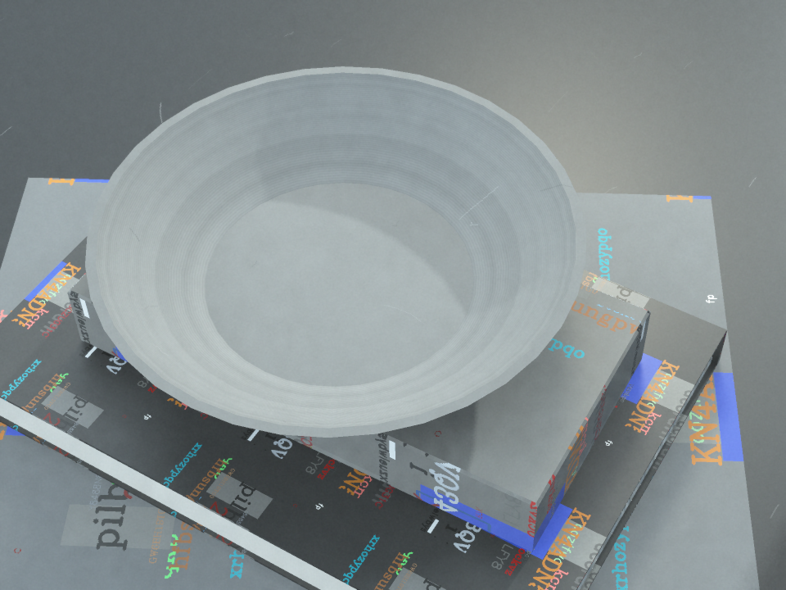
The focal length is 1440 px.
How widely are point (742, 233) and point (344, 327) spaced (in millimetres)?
193

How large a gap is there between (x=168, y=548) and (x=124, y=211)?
0.102m

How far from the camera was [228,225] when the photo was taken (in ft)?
1.476

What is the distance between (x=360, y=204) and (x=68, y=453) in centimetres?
12.0

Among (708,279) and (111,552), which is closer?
(111,552)

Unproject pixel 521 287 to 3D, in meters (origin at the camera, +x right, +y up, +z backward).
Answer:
(0.037, 0.002, -0.420)

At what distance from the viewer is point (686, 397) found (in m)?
0.441

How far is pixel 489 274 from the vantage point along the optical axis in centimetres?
43.2

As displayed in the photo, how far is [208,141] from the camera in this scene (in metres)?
0.454

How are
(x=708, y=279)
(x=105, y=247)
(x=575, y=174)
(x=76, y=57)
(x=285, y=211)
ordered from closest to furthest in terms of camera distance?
(x=105, y=247)
(x=285, y=211)
(x=708, y=279)
(x=575, y=174)
(x=76, y=57)

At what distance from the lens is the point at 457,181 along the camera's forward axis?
1.488ft

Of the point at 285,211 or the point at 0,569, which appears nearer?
the point at 0,569

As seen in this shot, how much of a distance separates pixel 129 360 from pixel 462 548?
10.7 centimetres

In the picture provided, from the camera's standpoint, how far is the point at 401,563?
0.405 metres

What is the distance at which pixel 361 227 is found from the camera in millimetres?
449

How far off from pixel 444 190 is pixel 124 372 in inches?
4.55

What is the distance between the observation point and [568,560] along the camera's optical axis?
40.5 centimetres

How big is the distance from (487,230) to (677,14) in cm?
23.4

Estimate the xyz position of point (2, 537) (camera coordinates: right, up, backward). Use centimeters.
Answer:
(-11.7, -7.3, -43.2)

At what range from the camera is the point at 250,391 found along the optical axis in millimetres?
400

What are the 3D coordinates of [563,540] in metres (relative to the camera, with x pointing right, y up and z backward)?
(0.049, -0.070, -0.409)

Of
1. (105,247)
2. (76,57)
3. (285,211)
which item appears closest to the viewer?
(105,247)

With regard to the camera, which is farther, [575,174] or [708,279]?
[575,174]
